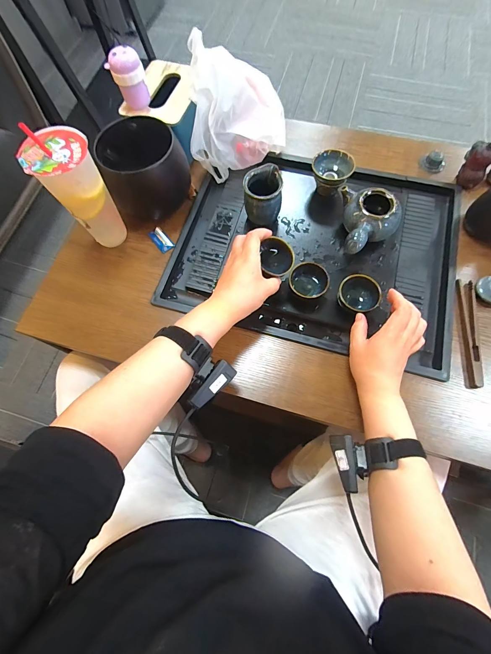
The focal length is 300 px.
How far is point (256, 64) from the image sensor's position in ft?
5.500

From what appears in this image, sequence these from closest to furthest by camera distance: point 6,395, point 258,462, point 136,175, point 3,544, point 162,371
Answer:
1. point 3,544
2. point 162,371
3. point 136,175
4. point 258,462
5. point 6,395

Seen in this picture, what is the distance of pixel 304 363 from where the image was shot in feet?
1.554

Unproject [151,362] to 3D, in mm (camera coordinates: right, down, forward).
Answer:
(-105, 39, 334)

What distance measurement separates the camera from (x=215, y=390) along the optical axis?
389 millimetres

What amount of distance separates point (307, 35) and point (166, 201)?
204.2 centimetres

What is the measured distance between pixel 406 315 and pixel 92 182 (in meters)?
0.482

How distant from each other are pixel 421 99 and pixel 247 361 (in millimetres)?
1894

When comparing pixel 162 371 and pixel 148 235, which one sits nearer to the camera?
pixel 162 371

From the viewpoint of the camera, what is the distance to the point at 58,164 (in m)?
0.391

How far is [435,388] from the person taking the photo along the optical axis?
45.1cm

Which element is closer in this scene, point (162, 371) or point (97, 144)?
point (162, 371)

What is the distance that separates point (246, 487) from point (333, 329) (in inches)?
25.25

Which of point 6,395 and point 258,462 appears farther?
point 6,395

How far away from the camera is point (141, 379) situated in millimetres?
318

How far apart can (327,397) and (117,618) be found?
33.5 centimetres

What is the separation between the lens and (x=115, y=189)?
1.599 feet

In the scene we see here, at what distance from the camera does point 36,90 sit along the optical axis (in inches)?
43.67

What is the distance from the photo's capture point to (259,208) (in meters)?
0.526

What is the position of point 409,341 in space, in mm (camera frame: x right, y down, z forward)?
(225, 20, 412)

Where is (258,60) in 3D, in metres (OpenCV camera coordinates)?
(0.072, -1.499, 1.688)

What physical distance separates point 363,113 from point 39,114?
1.483 m

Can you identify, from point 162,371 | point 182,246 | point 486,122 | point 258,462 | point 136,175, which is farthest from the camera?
point 486,122
